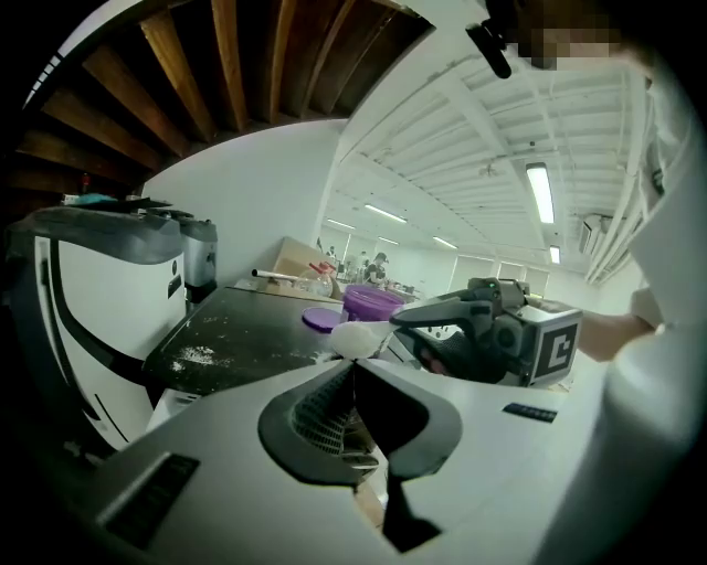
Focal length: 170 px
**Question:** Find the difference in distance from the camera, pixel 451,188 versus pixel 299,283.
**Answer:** roughly 124 cm

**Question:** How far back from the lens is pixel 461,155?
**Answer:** roughly 149 cm

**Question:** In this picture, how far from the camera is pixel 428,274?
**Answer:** roughly 512 cm

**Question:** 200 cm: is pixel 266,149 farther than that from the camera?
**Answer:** no

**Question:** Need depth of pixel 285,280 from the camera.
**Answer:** roughly 100 cm

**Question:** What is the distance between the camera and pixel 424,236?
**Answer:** roughly 471 cm

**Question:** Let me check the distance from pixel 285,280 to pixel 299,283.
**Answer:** roughly 10 cm

